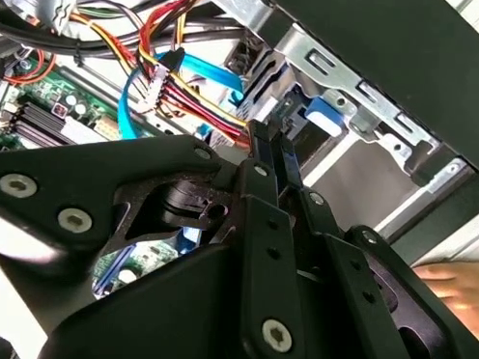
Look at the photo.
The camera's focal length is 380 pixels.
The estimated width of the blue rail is 11 mm.
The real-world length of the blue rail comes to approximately 18 mm.
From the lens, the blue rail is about 166 mm away.
